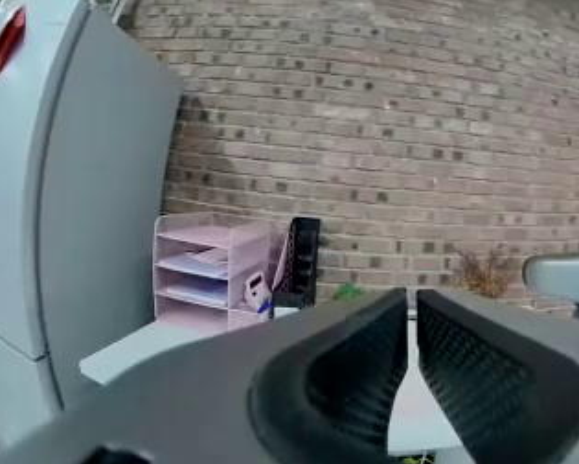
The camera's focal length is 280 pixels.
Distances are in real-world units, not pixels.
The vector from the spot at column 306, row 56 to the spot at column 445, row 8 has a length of 637 millimeters.
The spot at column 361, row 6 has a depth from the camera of 859 millimeters.
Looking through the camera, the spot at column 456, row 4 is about 746 millimeters away.
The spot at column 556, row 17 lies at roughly 604 millimeters from the camera.
